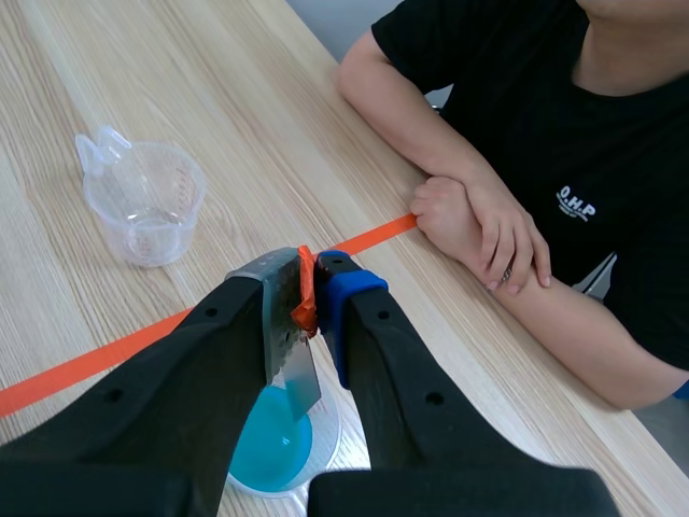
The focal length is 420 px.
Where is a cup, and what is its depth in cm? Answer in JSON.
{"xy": [144, 187], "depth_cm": 40.7}
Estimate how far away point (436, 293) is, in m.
0.508
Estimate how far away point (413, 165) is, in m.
0.616
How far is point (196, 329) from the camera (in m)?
0.081
